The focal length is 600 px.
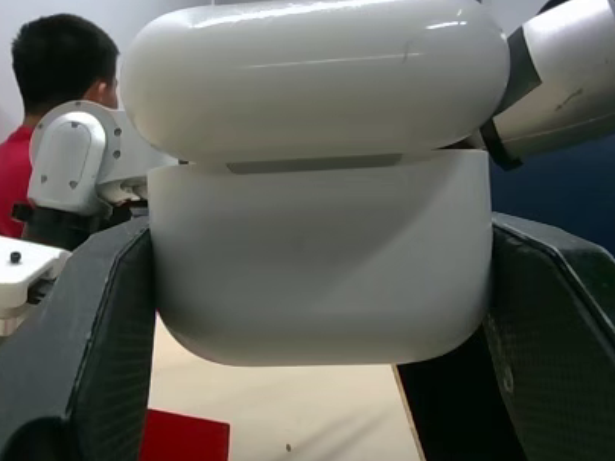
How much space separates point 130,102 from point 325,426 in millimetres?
389

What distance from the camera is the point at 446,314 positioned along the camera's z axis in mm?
88

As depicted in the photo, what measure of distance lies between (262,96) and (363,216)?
23 millimetres

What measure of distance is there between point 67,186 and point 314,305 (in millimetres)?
280

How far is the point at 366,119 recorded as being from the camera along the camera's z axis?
7.9 cm

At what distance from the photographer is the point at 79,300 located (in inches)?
2.82

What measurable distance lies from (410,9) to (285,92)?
0.019 meters

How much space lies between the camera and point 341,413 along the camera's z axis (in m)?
0.460

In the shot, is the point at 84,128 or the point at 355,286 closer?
the point at 355,286

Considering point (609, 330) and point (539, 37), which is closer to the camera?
point (609, 330)

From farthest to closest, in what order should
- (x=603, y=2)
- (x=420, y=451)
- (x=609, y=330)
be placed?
(x=420, y=451) > (x=603, y=2) > (x=609, y=330)

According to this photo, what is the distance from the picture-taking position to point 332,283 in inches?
3.47

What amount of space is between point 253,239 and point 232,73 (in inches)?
0.96

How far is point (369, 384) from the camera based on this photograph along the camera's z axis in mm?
525

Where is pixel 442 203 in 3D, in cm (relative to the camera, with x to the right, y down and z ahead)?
(1.9, -0.4, 8.7)

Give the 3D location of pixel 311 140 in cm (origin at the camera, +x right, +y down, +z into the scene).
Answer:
(0.0, -1.2, 8.1)

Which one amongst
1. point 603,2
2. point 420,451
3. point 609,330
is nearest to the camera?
point 609,330

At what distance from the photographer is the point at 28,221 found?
34.4 centimetres

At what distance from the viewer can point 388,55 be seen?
0.251 feet

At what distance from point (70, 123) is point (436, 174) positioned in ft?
1.010

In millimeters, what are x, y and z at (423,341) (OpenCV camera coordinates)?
(16, 16, 89)

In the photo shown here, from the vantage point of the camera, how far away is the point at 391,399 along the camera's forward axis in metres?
0.500
